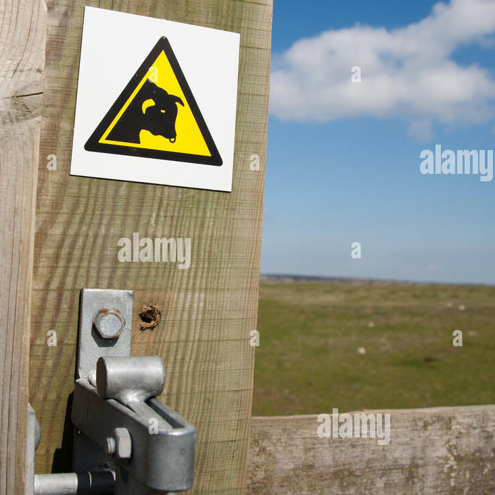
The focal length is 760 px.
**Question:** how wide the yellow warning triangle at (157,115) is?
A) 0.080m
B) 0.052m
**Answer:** A

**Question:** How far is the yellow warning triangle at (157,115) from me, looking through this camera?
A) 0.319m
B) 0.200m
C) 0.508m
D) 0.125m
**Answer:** C

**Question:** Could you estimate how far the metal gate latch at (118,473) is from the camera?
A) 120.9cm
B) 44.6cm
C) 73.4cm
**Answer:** B

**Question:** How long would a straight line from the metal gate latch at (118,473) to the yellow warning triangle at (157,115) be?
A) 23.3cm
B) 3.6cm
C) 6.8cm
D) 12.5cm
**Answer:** A

